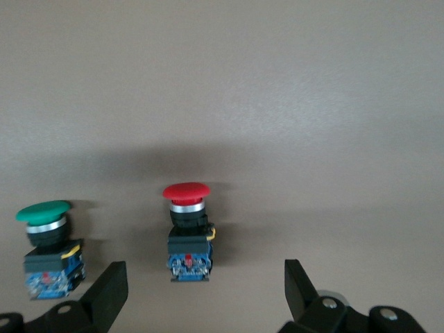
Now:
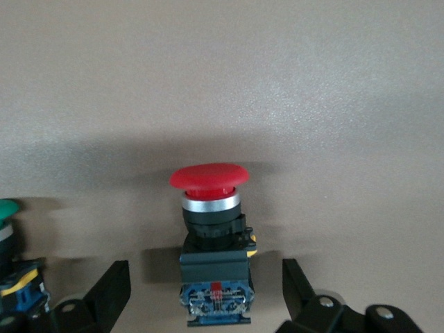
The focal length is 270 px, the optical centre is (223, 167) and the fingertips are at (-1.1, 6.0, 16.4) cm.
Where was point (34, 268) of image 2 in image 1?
[77, 244]
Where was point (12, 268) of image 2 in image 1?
[65, 243]
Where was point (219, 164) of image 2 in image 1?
[193, 182]
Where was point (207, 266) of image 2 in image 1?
[183, 245]
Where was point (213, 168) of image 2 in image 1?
[189, 185]
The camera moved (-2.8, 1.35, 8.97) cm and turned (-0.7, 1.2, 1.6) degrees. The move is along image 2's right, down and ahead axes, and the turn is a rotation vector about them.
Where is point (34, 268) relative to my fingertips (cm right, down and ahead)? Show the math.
Match in image 1: (77, 244)
Lens distortion: small
Without the rotation = (77, 244) rotated by (0.7, -1.2, -1.6) degrees = (72, 245)
Disparity in x = 72 − 34 = 38 px
Pixels from centre = 72 − 223 = -151 px
Depth = (focal length × move right − pixels from centre × move ahead) / disparity = (270 × (-2.8) − (-151) × 8.97) / 38 = (-756 − (-1354.47)) / 38 = 598.47 / 38 = 15.7 cm
Right of the camera ≈ -11.2 cm
Down from the camera ≈ 5.9 cm
Offset = (right, down, depth) − fingertips = (-11.2, 5.9, 15.7) − (-1.1, 6.0, 16.4) = (-10.1, -0.1, -0.7) cm
Between the fingers? no
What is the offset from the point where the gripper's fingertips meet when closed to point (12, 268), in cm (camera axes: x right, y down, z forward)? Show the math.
Match in image 1: (65, 243)
Lens distortion: small
Without the rotation = (65, 243) rotated by (0.7, -1.2, -1.6) degrees = (60, 245)
Disparity in x = 60 − 12 = 48 px
Pixels from centre = 60 − 223 = -163 px
Depth = (focal length × move right − pixels from centre × move ahead) / disparity = (270 × (-2.8) − (-163) × 8.97) / 48 = (-756 − (-1462.11)) / 48 = 706.11 / 48 = 14.7 cm
Right of the camera ≈ -11.6 cm
Down from the camera ≈ 5.6 cm
Offset = (right, down, depth) − fingertips = (-11.6, 5.6, 14.7) − (-1.1, 6.0, 16.4) = (-10.5, -0.4, -1.7) cm
Between the fingers? no
